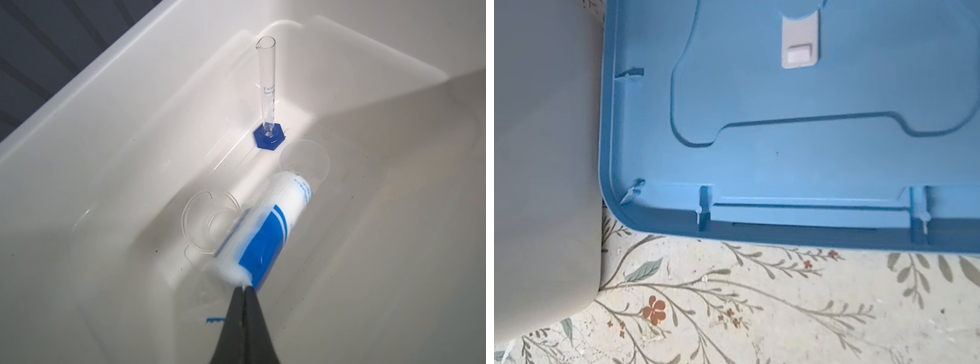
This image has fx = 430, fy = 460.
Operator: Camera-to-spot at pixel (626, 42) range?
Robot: 26.9cm
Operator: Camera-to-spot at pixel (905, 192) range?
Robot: 20.2cm
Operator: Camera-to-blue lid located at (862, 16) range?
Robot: 21.5cm
